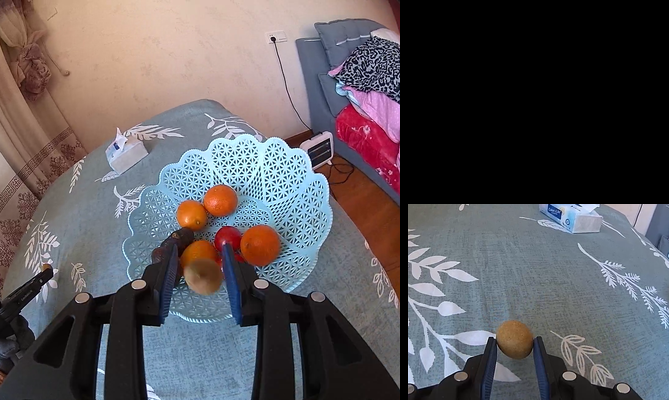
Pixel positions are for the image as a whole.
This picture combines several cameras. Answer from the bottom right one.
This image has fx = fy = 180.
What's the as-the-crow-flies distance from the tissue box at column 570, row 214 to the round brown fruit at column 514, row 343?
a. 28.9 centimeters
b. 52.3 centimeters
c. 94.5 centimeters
a.
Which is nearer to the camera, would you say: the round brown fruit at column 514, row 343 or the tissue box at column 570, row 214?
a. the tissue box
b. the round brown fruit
b.
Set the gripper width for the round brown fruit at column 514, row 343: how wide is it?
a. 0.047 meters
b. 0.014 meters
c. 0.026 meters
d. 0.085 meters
c.
